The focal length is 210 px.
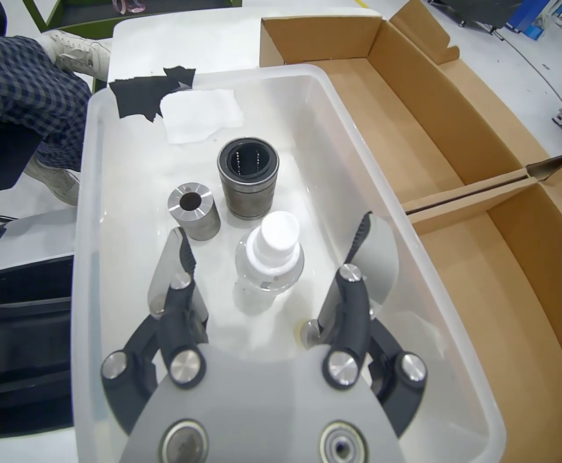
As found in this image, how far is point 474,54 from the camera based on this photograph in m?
1.904

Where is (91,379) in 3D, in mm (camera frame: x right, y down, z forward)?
(-81, 71, 89)

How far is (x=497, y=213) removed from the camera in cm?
24.0

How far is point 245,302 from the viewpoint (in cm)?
20.0

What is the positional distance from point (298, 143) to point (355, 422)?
254 mm

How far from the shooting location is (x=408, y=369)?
0.067 m

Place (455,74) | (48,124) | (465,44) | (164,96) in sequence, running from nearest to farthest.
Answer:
(164,96)
(455,74)
(48,124)
(465,44)

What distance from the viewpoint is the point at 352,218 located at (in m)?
0.179

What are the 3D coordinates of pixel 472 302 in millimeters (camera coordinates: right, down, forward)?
(214, 85, 206)

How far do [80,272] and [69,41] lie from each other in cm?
69.4

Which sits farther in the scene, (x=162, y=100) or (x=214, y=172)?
(x=214, y=172)

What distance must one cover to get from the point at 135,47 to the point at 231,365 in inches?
20.00

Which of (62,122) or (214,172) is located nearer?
(214,172)

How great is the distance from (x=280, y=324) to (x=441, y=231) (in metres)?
0.216

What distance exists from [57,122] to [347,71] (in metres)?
0.615

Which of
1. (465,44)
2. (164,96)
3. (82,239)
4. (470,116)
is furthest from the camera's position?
(465,44)

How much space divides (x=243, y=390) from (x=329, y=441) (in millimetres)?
23

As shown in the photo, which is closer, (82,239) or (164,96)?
(82,239)

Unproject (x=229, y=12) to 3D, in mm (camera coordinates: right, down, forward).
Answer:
(-85, -436, 409)

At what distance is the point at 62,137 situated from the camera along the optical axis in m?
0.501

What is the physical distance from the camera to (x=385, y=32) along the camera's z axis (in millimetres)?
318

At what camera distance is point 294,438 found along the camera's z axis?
0.045 metres

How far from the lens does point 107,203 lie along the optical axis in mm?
144
